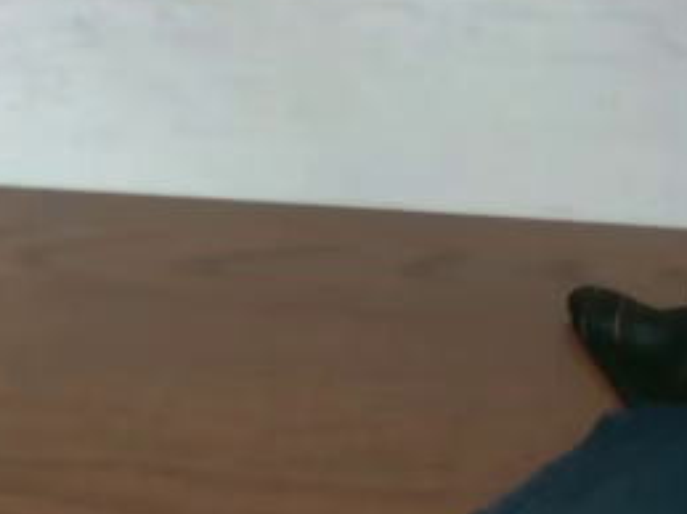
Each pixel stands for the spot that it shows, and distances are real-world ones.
If I drew a straight line from pixel (324, 486) to pixel (637, 329), how long would it be? Tell me briefly.

19.8 cm or so.

please estimate depth for pixel (637, 329)
Answer in a sentence.

That's 44.9 cm.

How far are pixel (33, 435) and pixel (232, 49) from each other? Answer in a sentence.

It's about 29.3 cm.

